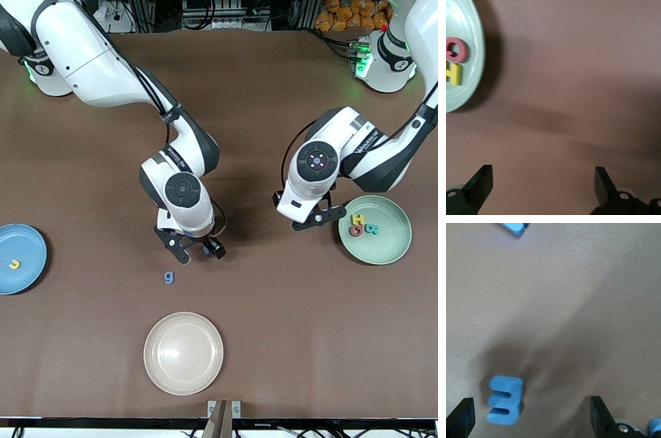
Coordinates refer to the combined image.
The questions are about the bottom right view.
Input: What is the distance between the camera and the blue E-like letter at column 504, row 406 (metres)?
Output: Around 0.147 metres.
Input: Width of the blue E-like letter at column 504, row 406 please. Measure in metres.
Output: Around 0.025 metres.
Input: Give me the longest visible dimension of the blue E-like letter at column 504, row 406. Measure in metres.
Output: Around 0.038 metres.
